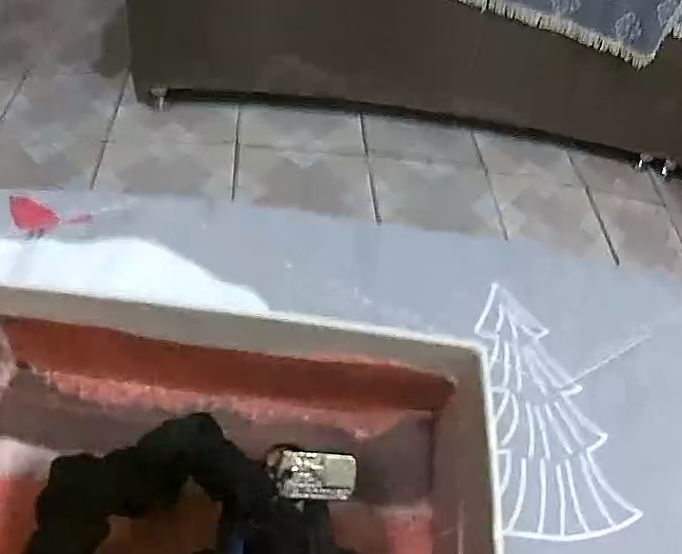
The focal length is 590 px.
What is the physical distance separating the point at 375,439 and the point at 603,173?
165.6cm

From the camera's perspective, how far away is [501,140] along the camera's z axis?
155.4 cm

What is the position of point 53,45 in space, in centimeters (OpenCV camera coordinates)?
(-84.2, -74.0, 154.4)

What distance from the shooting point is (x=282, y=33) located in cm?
124.3

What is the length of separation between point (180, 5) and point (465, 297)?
3.955ft

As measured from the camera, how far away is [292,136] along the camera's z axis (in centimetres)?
139.7

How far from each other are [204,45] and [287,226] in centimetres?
122.3

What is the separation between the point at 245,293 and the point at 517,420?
0.085m

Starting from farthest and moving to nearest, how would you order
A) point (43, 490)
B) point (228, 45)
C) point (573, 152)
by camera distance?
1. point (573, 152)
2. point (228, 45)
3. point (43, 490)

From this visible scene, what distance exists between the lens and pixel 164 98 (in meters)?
1.408

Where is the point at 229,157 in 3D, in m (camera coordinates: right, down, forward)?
(-0.250, -0.277, 1.313)

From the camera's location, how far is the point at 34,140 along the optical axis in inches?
49.89

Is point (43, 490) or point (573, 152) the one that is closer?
point (43, 490)

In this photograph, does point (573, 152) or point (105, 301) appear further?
point (573, 152)

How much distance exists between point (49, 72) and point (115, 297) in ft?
5.374

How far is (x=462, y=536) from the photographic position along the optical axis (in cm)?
11.5

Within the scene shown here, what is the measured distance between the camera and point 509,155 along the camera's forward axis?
1.519 metres

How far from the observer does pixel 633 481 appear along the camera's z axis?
5.89 inches

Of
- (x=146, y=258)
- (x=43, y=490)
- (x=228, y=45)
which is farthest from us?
(x=228, y=45)

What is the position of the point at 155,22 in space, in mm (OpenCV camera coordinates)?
(-392, -582, 1183)

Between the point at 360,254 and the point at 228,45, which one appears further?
the point at 228,45

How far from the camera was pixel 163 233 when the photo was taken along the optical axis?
0.177 m

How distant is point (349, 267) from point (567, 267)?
80 millimetres
